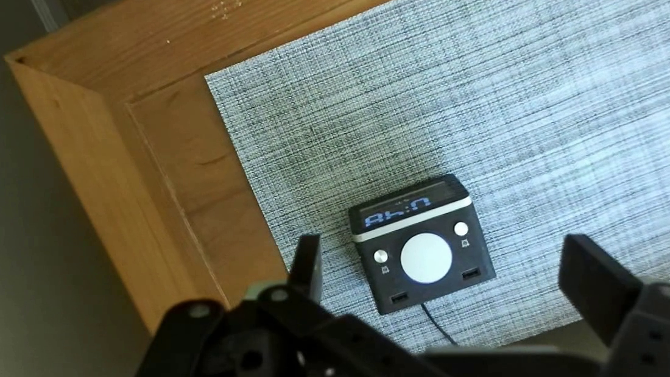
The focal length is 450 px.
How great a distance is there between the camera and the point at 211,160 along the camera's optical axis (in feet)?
1.355

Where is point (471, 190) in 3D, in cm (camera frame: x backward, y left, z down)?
(-39.7, -12.3, 0.2)

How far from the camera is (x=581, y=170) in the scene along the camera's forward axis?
390mm

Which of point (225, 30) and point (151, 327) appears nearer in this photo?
point (225, 30)

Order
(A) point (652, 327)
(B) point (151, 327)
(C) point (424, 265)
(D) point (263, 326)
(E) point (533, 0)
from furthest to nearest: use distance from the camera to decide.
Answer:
(B) point (151, 327)
(E) point (533, 0)
(C) point (424, 265)
(D) point (263, 326)
(A) point (652, 327)

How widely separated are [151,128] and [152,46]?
71 mm

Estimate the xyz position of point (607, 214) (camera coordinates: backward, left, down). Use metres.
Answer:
(-0.394, -0.248, 0.023)

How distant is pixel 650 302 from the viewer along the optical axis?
10.7cm

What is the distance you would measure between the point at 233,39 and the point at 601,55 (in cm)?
31.8

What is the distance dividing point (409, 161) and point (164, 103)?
225 mm

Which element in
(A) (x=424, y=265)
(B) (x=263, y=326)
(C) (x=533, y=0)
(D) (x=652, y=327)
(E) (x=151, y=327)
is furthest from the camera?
(E) (x=151, y=327)

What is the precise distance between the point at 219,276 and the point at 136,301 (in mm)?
81

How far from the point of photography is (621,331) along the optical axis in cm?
9.0

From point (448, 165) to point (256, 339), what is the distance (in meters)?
0.312

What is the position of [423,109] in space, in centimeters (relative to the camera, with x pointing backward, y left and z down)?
(-39.0, -7.8, -7.0)

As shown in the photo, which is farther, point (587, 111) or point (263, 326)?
point (587, 111)

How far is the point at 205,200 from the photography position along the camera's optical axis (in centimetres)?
41.9

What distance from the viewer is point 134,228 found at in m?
0.424

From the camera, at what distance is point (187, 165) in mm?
416

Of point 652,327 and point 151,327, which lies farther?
point 151,327

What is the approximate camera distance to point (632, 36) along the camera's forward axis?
1.226 feet

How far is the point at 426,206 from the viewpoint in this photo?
1.121 feet

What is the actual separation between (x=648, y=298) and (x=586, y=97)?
12.81 inches
